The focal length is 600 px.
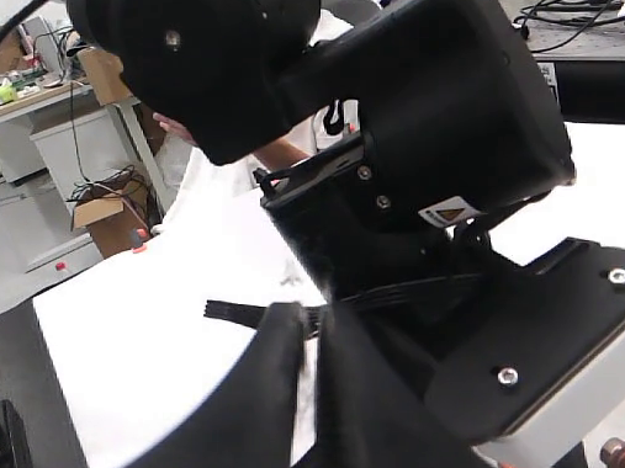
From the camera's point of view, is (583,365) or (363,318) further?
(363,318)

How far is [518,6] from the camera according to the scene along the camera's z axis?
9.924 ft

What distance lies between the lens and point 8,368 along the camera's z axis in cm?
59.4

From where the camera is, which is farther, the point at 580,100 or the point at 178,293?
the point at 580,100

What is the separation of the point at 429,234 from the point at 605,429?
0.647ft

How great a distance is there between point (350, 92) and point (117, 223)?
2.265 metres

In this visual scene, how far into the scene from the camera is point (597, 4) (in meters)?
0.815

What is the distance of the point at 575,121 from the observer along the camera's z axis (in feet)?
2.455

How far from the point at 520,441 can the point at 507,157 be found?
7.6cm

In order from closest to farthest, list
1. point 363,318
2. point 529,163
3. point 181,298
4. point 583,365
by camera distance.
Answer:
point 583,365 → point 529,163 → point 363,318 → point 181,298

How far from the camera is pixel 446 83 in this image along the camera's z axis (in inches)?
6.82

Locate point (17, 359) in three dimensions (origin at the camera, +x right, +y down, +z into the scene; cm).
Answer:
(-29.0, 12.2, 60.6)

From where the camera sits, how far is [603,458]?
30.5cm

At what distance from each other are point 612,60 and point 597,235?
11.54 inches

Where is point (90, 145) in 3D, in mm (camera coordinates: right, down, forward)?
(-981, -390, 2647)

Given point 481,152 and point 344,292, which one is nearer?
point 481,152

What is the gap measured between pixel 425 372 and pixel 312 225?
6.2cm

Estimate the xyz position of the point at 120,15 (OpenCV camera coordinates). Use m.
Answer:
(-0.064, -0.073, 0.196)

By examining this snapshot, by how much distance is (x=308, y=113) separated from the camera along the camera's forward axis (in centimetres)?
19.9

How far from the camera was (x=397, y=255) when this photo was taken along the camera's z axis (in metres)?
0.210

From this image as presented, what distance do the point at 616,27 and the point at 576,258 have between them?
0.692 metres

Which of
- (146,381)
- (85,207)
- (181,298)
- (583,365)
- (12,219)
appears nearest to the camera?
(583,365)

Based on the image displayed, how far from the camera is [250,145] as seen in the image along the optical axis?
8.27 inches
